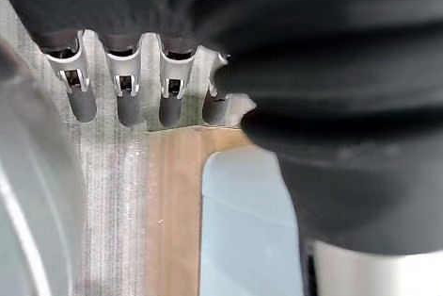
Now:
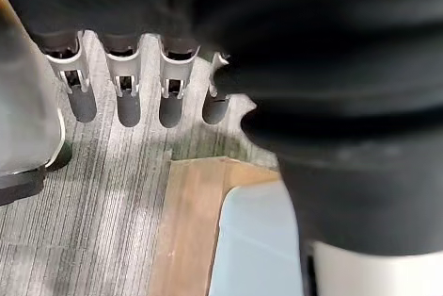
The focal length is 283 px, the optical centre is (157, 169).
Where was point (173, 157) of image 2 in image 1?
[149, 129]
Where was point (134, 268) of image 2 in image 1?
[129, 239]
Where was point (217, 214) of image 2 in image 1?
[199, 182]
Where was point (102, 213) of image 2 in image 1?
[88, 197]
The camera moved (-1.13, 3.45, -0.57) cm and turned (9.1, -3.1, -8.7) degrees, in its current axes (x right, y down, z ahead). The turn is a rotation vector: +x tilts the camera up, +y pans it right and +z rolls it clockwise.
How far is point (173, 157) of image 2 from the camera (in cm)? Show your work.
Match in image 1: (149, 129)
Lens distortion: small
Corrected for the turn = (149, 129) rotated by (-9.1, 3.1, 8.7) degrees = (167, 174)
Shift in y = 174 - 157 = 17 px
Pixels from centre = 174 - 169 = 5 px
Depth = (focal length × move down - pixels from centre × move ahead) / shift = (283 × 3.45 - 5 × (-0.57)) / 17 = (976.35 - (-2.85)) / 17 = 979.2 / 17 = 57.6 cm
